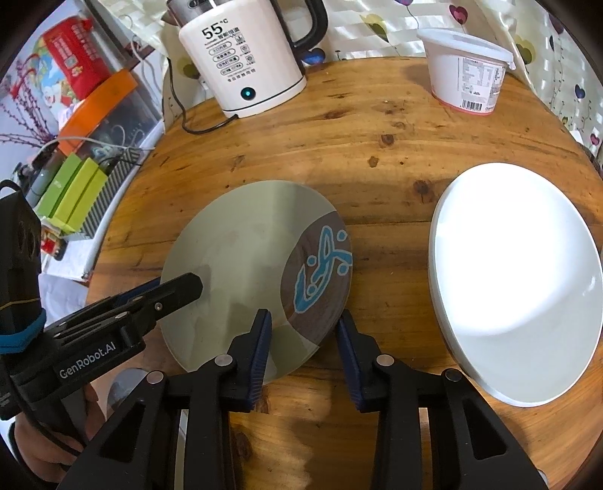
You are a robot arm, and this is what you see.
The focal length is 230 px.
**Question:** What's the depth to the spot at [194, 85] (cm)?
**Answer:** 40.7 cm

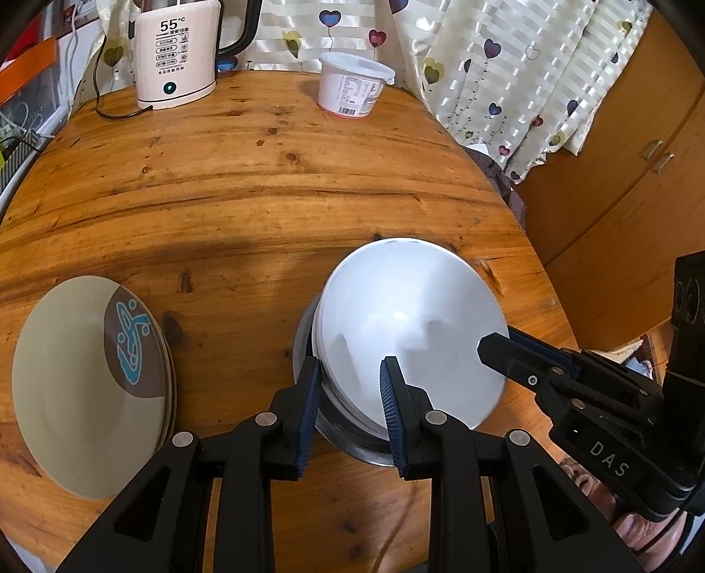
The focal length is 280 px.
**Question:** What's the depth to the spot at [462, 97] (cm)?
**Answer:** 65.3 cm

